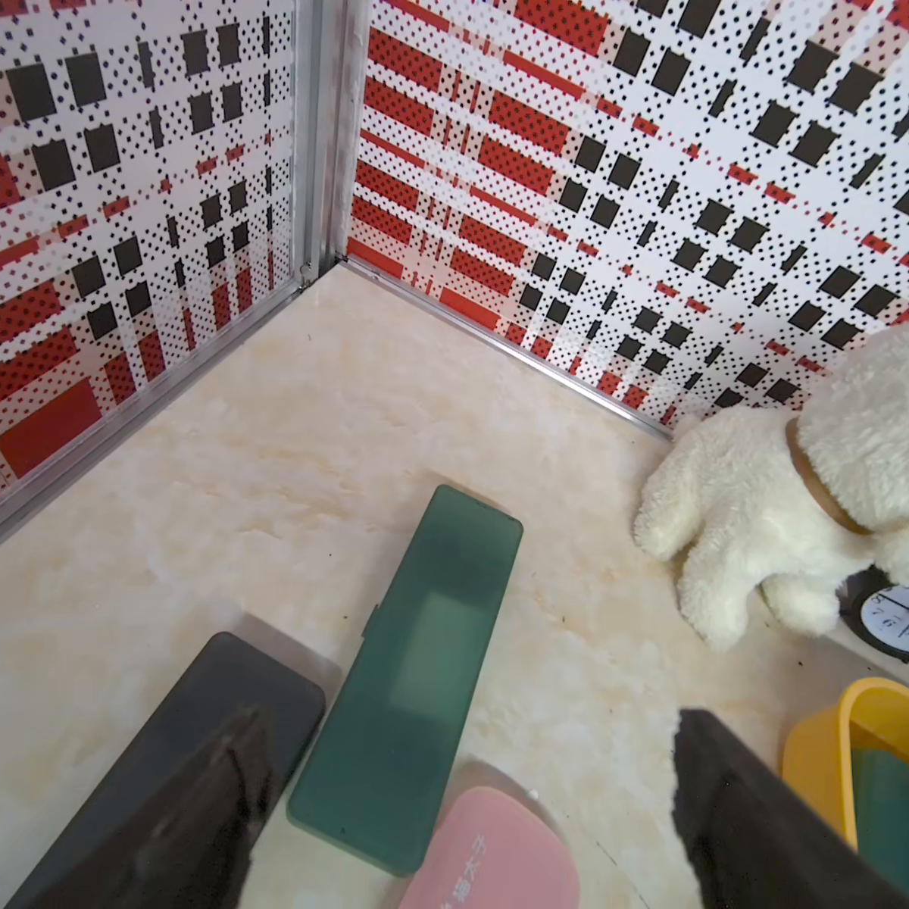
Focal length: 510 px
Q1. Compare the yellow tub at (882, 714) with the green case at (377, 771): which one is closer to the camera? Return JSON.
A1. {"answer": "green case"}

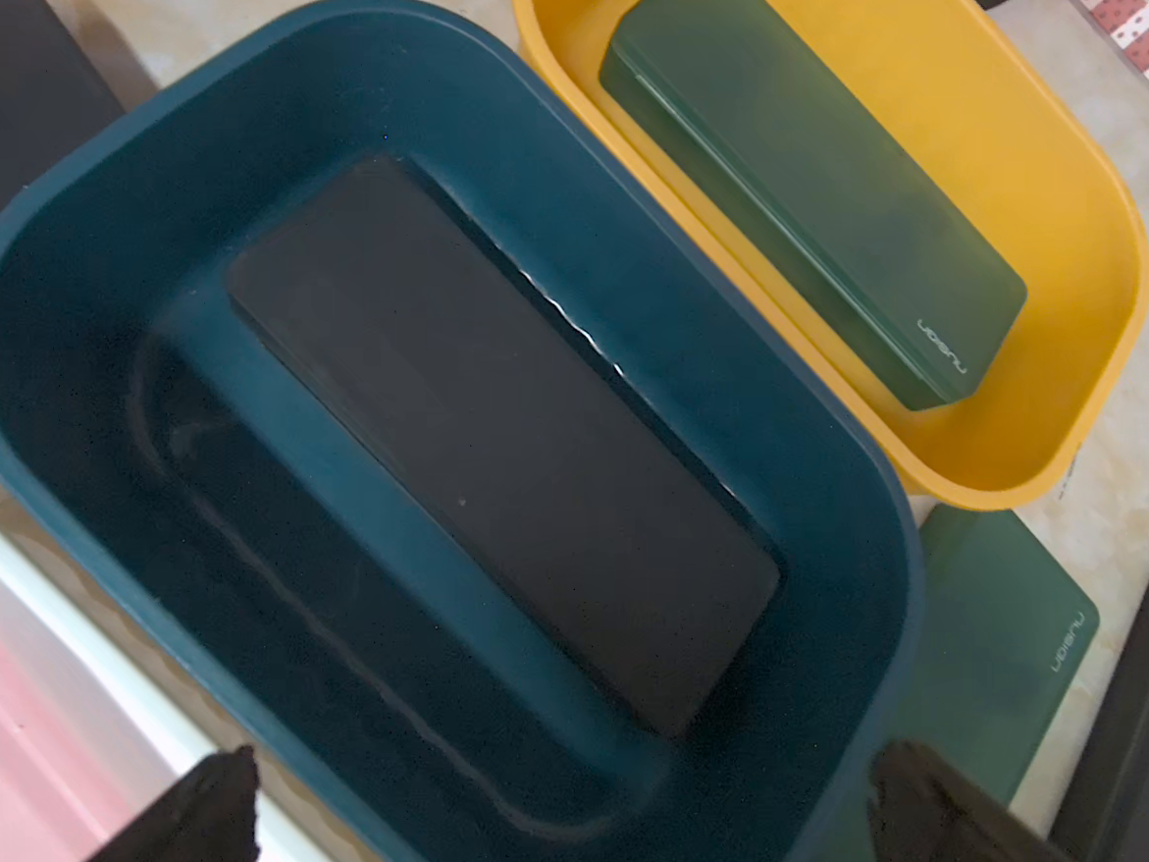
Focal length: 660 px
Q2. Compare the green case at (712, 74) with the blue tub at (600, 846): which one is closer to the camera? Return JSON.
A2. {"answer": "blue tub"}

